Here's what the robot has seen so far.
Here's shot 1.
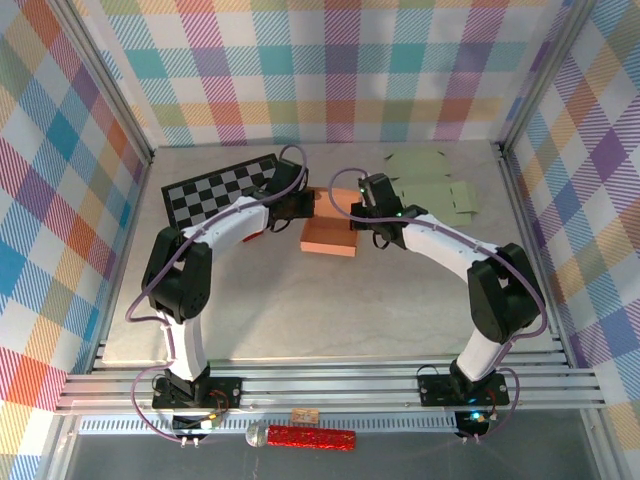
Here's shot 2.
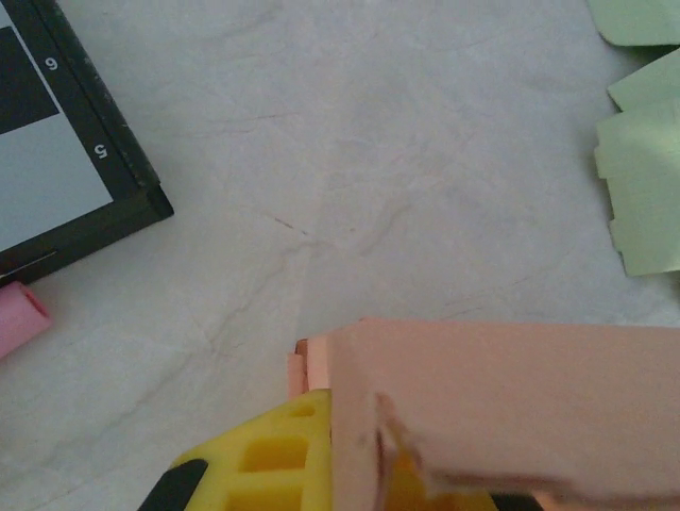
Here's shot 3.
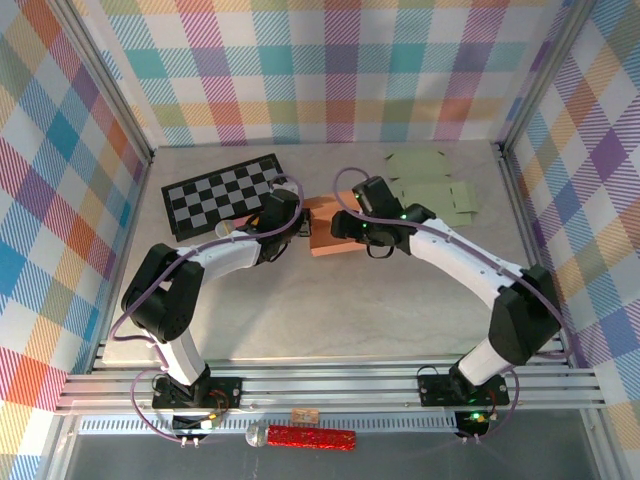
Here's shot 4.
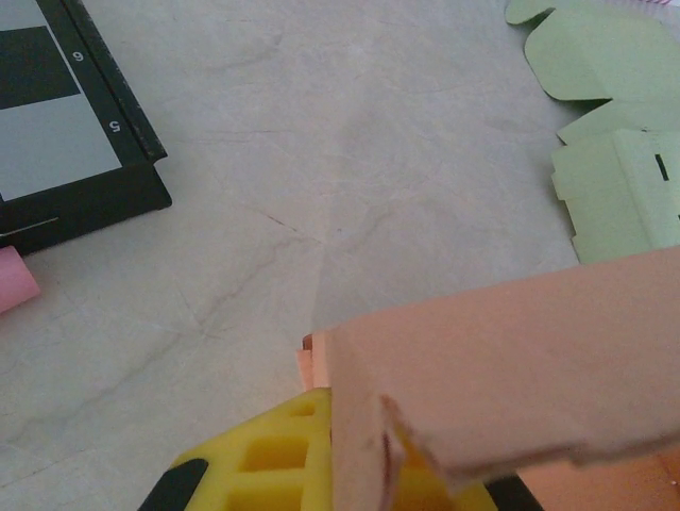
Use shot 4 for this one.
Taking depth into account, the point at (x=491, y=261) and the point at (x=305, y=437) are 8 inches apart.
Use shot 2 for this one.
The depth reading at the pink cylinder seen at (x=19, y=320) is 6 inches.
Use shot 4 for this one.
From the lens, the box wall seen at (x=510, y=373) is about 2 inches away.
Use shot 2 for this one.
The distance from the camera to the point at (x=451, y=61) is 10 inches.
